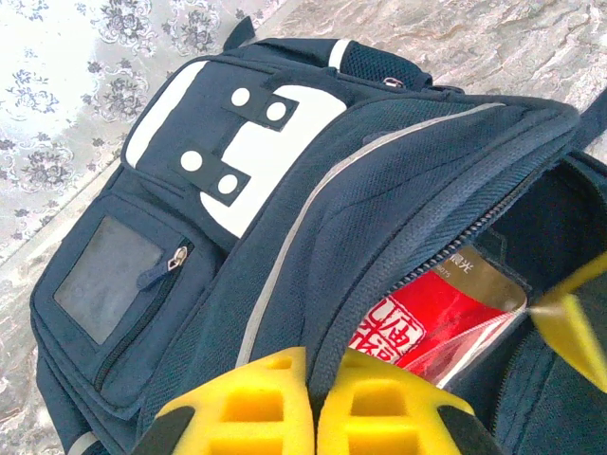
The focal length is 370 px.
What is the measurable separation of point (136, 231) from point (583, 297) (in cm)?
24.3

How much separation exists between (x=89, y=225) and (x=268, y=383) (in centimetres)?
24.6

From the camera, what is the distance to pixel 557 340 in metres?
0.12

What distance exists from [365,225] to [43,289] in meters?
0.26

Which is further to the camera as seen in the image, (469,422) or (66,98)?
(66,98)

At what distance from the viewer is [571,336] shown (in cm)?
11.0

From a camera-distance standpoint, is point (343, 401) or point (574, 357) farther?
point (574, 357)

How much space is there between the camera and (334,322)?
0.07 meters

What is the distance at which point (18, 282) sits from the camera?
1.344 feet

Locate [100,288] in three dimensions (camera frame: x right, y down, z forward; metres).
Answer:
(-0.133, 0.040, 0.245)

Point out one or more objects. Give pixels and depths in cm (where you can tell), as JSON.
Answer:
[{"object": "red packet", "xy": [417, 327], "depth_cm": 12.8}, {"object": "backpack", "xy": [285, 190]}]

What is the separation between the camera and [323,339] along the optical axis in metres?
0.07

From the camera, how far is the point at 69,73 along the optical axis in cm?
39.4

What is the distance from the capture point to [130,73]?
438 millimetres

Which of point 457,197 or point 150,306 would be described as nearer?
point 457,197

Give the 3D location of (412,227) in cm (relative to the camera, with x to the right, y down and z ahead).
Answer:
(2.2, 0.0, 7.4)

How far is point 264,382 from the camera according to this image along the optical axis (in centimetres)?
7.2

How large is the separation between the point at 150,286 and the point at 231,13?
38.9 centimetres
